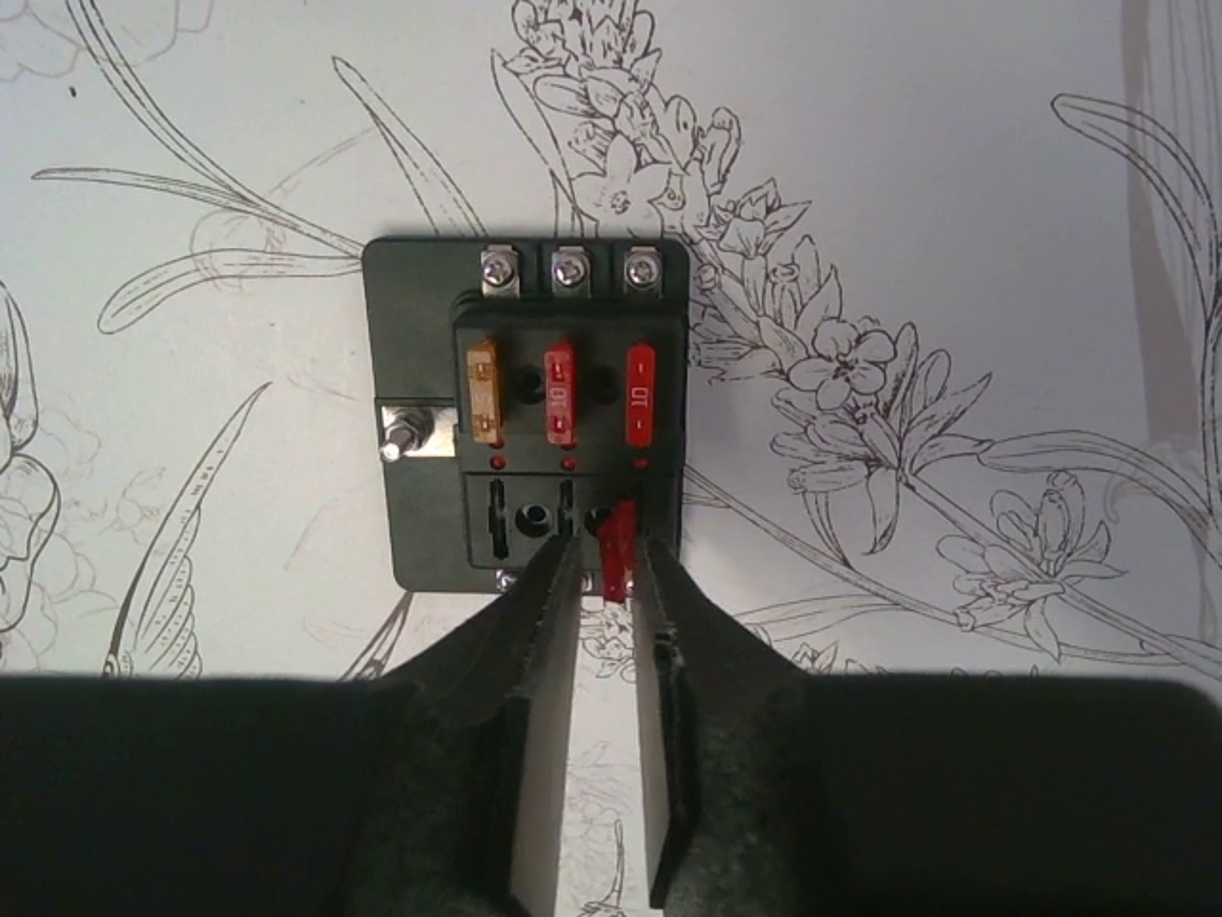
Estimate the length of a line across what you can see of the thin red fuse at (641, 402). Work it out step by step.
Physical size ≈ 2.2 cm
Endpoints: (641, 342), (641, 446)
Size in the image = 446 - 342 = 104 px
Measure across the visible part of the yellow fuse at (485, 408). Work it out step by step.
Physical size ≈ 2.1 cm
Endpoints: (480, 345), (488, 444)
Size in the image = √((488 - 480)² + (444 - 345)²) = 99 px
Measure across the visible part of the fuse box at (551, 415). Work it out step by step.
Physical size ≈ 7.1 cm
Endpoints: (377, 415), (684, 415)
Size in the image = 684 - 377 = 307 px
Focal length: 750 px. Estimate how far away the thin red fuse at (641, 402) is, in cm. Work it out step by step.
Depth = focal length × physical size / size in the image = 750 × 2.2 / 104 = 15.9 cm
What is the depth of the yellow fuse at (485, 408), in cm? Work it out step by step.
Depth = focal length × physical size / size in the image = 750 × 2.1 / 99 = 15.9 cm
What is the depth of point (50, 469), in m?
0.18
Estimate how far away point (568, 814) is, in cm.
21.9
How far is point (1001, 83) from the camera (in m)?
0.15
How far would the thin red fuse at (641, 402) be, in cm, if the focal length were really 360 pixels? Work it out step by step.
Depth = focal length × physical size / size in the image = 360 × 2.2 / 104 = 7.6 cm
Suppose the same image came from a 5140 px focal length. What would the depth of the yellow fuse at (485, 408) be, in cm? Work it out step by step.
Depth = focal length × physical size / size in the image = 5140 × 2.1 / 99 = 109.0 cm
